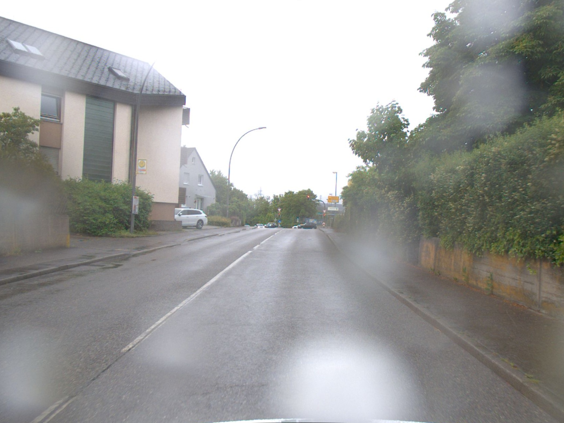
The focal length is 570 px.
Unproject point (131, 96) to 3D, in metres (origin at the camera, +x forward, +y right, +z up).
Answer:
(33.92, -8.90, 6.51)

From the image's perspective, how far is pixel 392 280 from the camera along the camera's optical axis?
12.4m

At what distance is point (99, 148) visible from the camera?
32628 millimetres

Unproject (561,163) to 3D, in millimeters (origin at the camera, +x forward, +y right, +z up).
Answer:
(7660, 3805, 628)

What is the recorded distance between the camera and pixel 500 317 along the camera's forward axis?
25.9 ft

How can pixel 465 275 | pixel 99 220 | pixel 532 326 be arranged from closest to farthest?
pixel 532 326 → pixel 465 275 → pixel 99 220

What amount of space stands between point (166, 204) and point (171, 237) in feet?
29.7

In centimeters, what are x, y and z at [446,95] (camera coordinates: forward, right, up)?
(1860, 541, 364)

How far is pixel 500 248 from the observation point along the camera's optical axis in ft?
33.3

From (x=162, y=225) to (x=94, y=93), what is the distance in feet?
28.5

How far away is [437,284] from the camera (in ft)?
38.8

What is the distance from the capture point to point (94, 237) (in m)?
26.1

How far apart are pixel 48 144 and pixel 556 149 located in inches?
1093

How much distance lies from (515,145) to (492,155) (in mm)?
843

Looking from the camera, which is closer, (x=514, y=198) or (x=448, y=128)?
(x=514, y=198)

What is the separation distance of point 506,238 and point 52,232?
1357 centimetres

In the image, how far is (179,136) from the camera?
39.2 meters

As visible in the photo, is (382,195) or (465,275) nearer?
(465,275)

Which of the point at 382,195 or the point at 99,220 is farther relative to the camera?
the point at 99,220

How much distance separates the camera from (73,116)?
31.2 m

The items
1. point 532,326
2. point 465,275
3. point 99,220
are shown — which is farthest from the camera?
point 99,220

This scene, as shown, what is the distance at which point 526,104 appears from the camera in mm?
15329

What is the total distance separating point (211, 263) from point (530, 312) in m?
10.3
